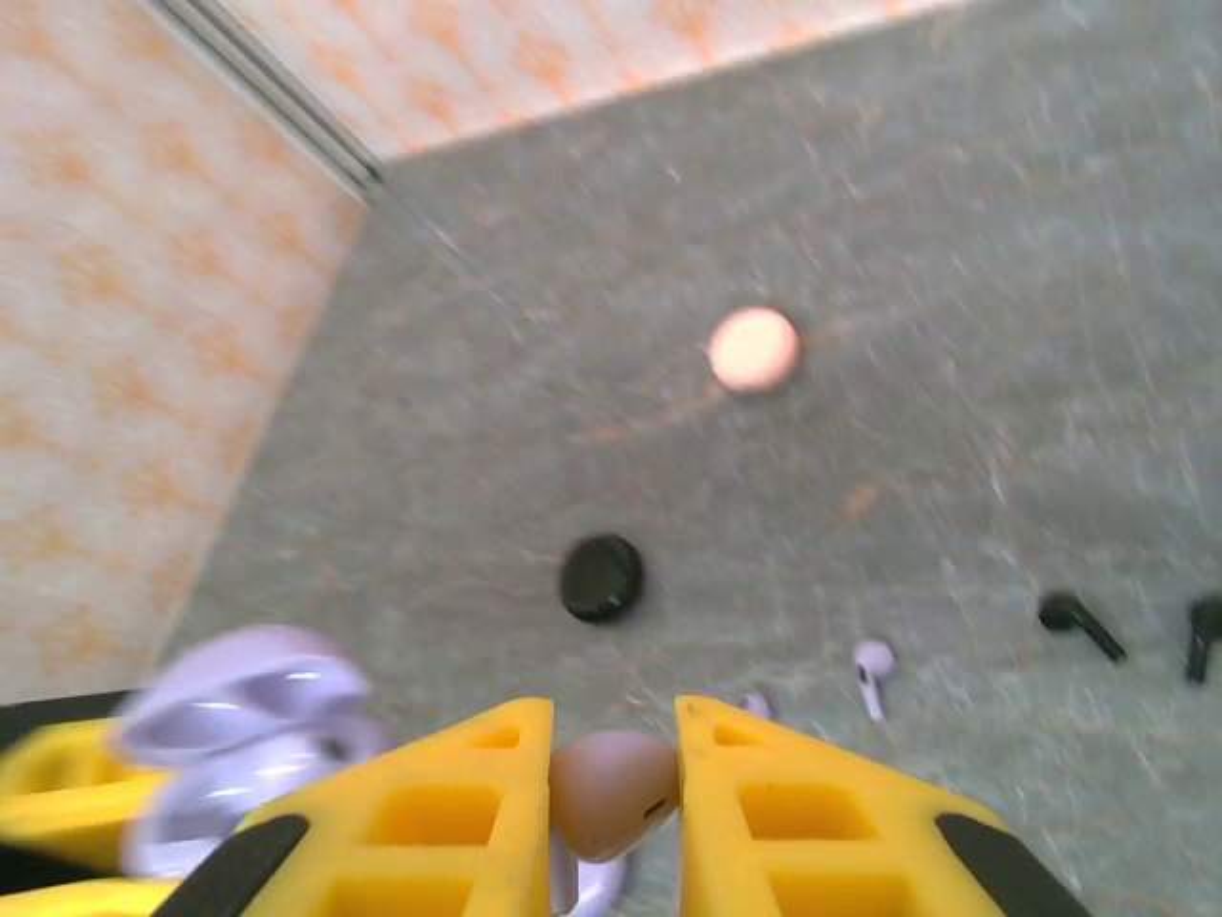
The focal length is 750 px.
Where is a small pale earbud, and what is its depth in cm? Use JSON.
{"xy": [871, 658], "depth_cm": 31.7}
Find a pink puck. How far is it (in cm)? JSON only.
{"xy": [757, 344], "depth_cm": 40.9}
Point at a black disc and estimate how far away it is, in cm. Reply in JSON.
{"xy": [604, 572], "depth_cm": 39.6}
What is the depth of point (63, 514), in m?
0.62
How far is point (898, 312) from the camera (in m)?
0.40
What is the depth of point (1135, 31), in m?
0.40
